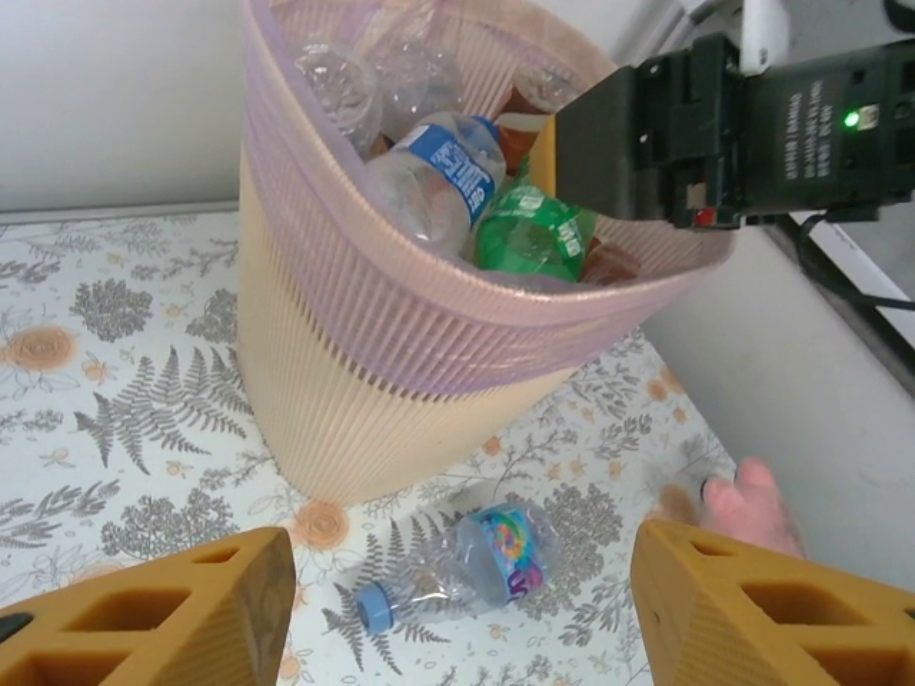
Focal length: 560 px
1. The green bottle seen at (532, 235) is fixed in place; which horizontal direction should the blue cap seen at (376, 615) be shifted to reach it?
right
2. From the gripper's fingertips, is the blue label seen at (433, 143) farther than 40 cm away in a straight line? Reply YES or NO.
NO
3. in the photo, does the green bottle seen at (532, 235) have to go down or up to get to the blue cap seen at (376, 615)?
down
